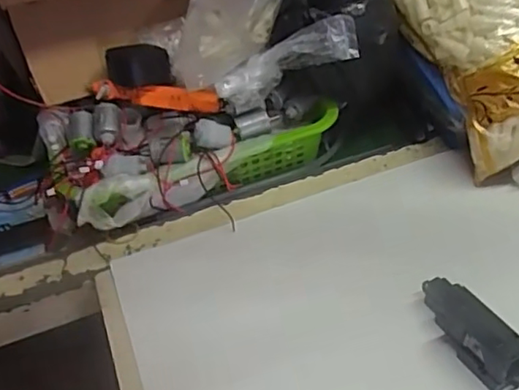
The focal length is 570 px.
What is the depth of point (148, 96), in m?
0.525
